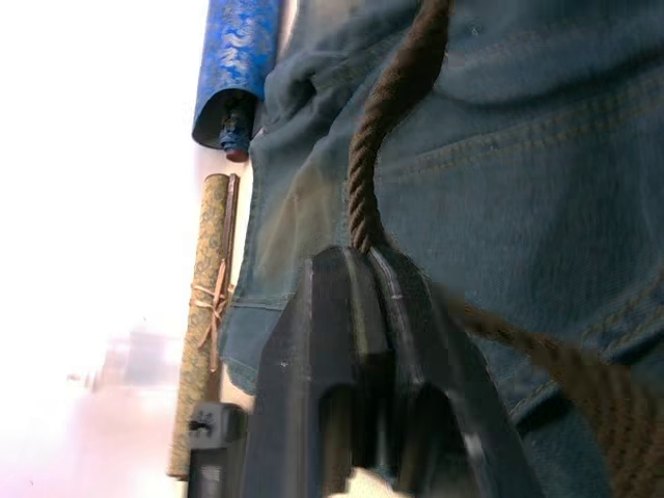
**Question:** Checking: how far is point (163,132) from my camera right now? Report lengths in inches. Digits only.
**Answer:** 23.9

**Question:** Checking: how far is point (610,51) from my camera right now? Report lengths in inches. Digits only.
**Answer:** 5.2

**Question:** Checking: how far is point (358,325) from my camera right now? Report lengths in inches. Digits only.
**Answer:** 2.6

**Question:** Checking: how far is point (240,332) from my camera right now? Report lengths in inches. Digits only.
**Answer:** 16.3

**Question:** Checking: how far is point (210,305) from my camera right now? Report lengths in inches. Digits only.
**Answer:** 19.7

